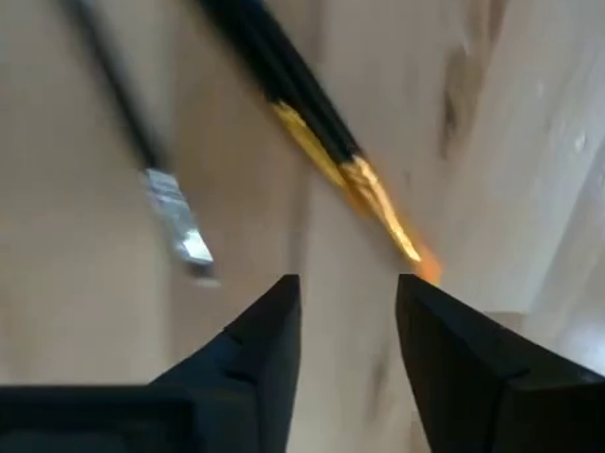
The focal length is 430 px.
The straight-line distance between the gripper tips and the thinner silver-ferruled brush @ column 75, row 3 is 9.8 cm.
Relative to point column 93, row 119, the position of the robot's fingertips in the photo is lower.
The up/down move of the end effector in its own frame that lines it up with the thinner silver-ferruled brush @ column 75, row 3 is 6.8 cm up.
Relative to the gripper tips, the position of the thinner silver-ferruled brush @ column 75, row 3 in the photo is higher.
